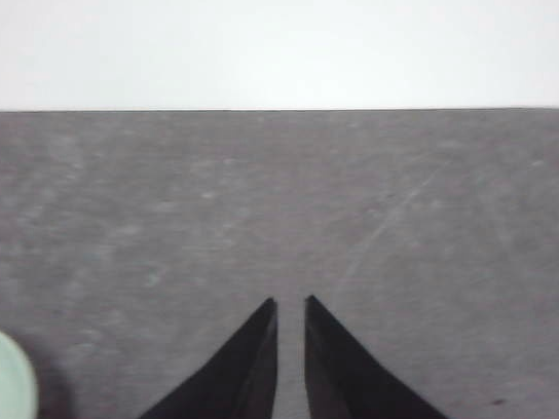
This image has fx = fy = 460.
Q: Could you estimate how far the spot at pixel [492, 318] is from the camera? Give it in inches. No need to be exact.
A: I'd say 13 in.
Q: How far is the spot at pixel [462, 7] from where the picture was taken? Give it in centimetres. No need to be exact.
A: Around 65 cm.
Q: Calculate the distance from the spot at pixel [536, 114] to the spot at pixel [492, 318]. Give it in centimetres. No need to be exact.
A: Somewhere around 52 cm.
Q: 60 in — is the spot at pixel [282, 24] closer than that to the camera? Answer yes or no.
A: yes
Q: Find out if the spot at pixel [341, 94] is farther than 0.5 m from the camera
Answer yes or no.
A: yes
